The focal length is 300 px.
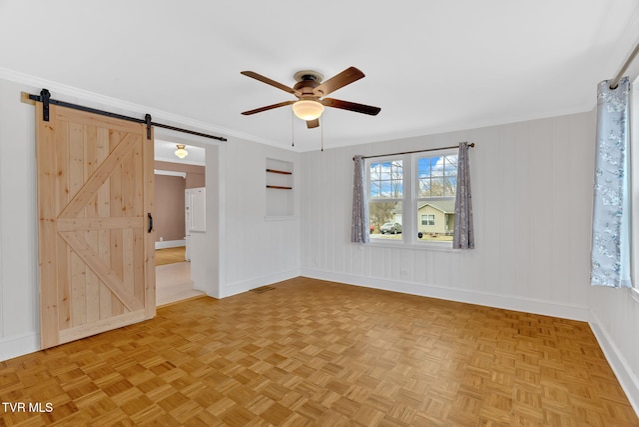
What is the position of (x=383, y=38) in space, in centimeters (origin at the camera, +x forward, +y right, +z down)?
(212, 46, -124)

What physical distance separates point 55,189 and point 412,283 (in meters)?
4.62

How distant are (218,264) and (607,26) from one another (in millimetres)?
4668

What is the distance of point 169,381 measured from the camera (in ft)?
7.54

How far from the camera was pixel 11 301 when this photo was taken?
8.84 feet

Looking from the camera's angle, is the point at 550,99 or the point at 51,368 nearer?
the point at 51,368

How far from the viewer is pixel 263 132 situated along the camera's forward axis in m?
4.72

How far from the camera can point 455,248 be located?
4223 millimetres

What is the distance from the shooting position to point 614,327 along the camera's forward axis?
102 inches

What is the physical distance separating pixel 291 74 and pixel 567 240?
12.3 feet

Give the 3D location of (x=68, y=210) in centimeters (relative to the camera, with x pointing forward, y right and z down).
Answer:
(300, -252, -3)

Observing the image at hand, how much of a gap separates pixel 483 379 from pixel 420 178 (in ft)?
10.0

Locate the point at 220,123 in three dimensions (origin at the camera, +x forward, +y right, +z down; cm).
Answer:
(424, -141, -127)

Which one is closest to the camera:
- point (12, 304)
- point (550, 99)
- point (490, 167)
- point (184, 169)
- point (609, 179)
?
point (609, 179)

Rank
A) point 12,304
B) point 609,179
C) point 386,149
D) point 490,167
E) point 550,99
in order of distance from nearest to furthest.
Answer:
point 609,179 < point 12,304 < point 550,99 < point 490,167 < point 386,149

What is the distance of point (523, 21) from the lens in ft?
6.33

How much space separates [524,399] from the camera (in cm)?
207

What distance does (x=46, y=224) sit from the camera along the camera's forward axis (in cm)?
286

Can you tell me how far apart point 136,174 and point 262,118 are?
167cm

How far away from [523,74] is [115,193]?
430 centimetres

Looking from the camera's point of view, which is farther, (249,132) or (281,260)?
(281,260)

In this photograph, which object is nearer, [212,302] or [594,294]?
[594,294]

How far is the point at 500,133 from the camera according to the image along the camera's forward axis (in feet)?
13.2
